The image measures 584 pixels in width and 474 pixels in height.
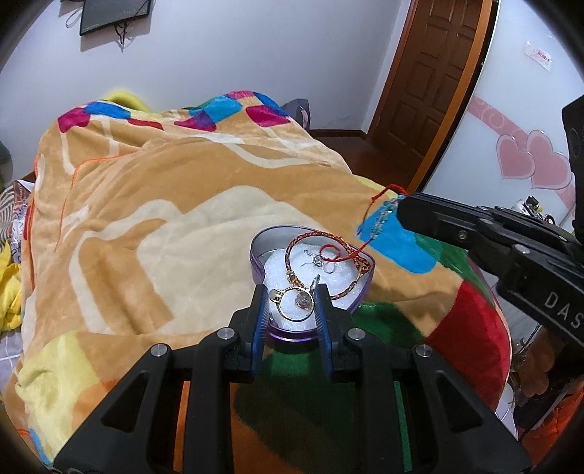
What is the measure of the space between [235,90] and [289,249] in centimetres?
141.8

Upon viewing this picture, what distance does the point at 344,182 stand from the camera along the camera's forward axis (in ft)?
1.01

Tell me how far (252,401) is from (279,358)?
38 millimetres

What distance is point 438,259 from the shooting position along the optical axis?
0.23 meters

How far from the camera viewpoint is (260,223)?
23.1 cm

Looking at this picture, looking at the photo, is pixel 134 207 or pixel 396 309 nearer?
pixel 396 309

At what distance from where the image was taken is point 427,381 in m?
0.05

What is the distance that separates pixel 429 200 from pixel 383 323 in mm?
112

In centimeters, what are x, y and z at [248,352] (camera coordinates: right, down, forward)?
(-1.6, 4.2, 7.1)

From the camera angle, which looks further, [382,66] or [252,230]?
[382,66]

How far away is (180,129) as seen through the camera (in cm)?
49.9

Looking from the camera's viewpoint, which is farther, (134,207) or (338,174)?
(338,174)

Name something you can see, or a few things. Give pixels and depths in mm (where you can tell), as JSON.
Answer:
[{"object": "heart-shaped tin", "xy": [359, 291], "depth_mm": 157}, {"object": "braided red-and-gold bracelet", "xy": [292, 262]}, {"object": "patterned blanket", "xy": [182, 204], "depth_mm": 220}, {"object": "gold ring", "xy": [292, 304]}, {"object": "small clear pendant", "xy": [318, 259]}, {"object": "cord", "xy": [364, 245]}]

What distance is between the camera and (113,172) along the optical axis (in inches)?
10.24

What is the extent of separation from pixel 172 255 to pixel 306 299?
127 millimetres

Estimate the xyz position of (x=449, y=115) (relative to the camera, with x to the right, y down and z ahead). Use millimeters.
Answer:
(757, -577, 765)

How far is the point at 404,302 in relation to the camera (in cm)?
17.3

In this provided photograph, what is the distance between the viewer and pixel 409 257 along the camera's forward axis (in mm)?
224
